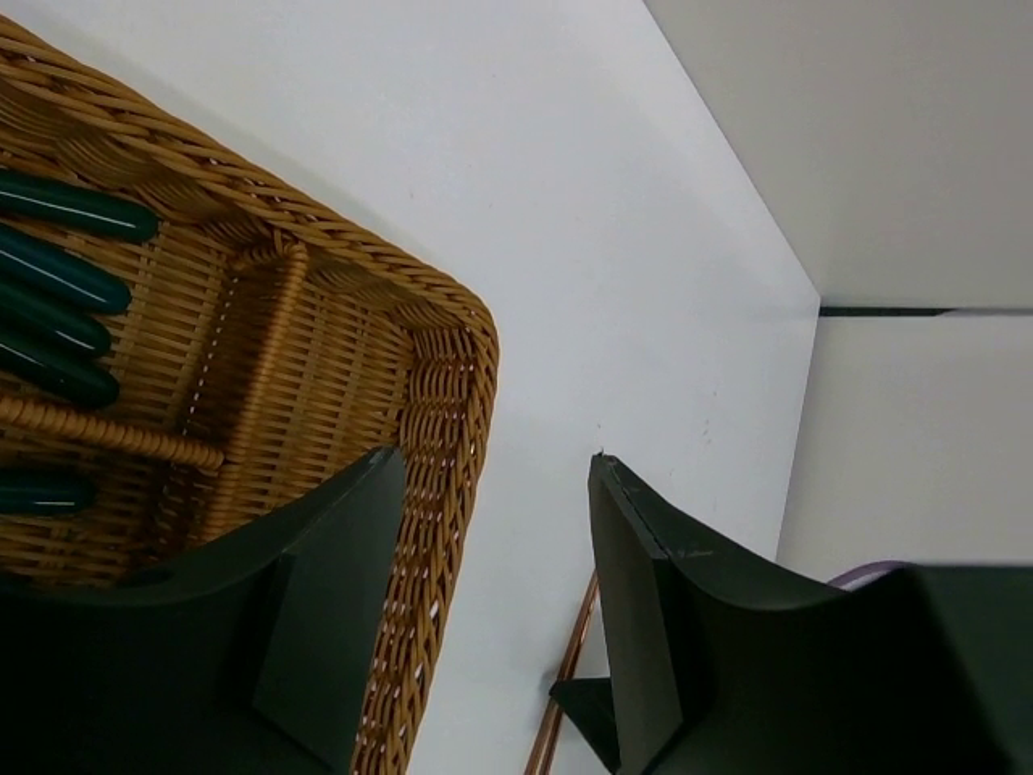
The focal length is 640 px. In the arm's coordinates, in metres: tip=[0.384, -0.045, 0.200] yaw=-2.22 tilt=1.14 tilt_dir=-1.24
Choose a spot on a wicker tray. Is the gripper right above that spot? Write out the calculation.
Wicker tray: pixel (331, 370)
Spot straight below the gripper: (232, 430)
Offset right in the picture ≈ 0.074 m
Offset up in the picture ≈ 0.023 m
Picture right, in the arm's axes = (cos(yaw), sin(yaw)) = (cos(-2.22), sin(-2.22)) = (-0.605, -0.797)
Picture up, in the arm's axes = (-sin(yaw), cos(yaw)) = (0.797, -0.605)
Move = offset right * picture right + offset up * picture up = 0.074 * (-0.605, -0.797) + 0.023 * (0.797, -0.605) = (-0.026, -0.073) m
New position = tip + move = (0.384, -0.045) + (-0.026, -0.073) = (0.358, -0.118) m
Length of the move = sqrt((-0.026)^2 + (-0.073)^2) = 0.077 m
Lined up (within 0.02 m)? 0.077 >= 0.02, so no
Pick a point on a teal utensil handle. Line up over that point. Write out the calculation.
Teal utensil handle: pixel (26, 194)
Spot straight below the gripper: (232, 430)
Offset right in the picture ≈ -0.054 m
Offset up in the picture ≈ 0.081 m
Picture right, in the arm's axes = (cos(yaw), sin(yaw)) = (cos(-2.22), sin(-2.22)) = (-0.605, -0.797)
Picture up, in the arm's axes = (-sin(yaw), cos(yaw)) = (0.797, -0.605)
Move = offset right * picture right + offset up * picture up = -0.054 * (-0.605, -0.797) + 0.081 * (0.797, -0.605) = (0.097, -0.006) m
New position = tip + move = (0.384, -0.045) + (0.097, -0.006) = (0.481, -0.051) m
Length of the move = sqrt(0.097^2 + (-0.006)^2) = 0.097 m
Lined up already (within 0.02 m)? 0.097 >= 0.02, so no
